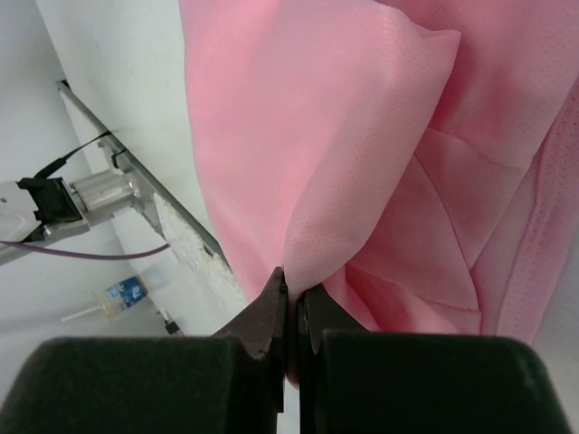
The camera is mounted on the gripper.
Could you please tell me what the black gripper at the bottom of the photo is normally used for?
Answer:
It is normally used for grasping and holding objects.
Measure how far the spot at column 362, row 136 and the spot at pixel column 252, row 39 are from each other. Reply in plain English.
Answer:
Roughly 92 mm.
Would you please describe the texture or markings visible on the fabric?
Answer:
Soft folds with stitched seams
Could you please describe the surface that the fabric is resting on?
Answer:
The fabric is resting on a plain, pale white tabletop.
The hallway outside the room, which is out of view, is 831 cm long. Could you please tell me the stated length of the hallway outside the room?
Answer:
831 cm
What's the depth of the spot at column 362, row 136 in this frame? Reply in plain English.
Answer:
I'd estimate 107 mm.
